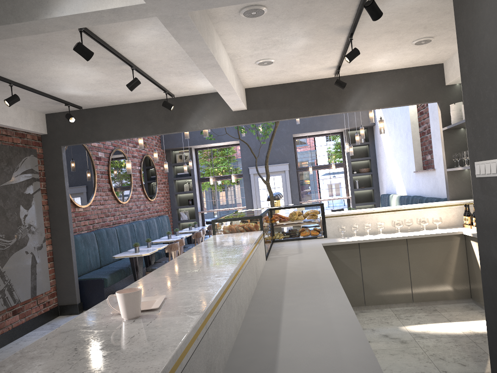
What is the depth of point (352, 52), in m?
4.223
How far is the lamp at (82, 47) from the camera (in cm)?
341.6
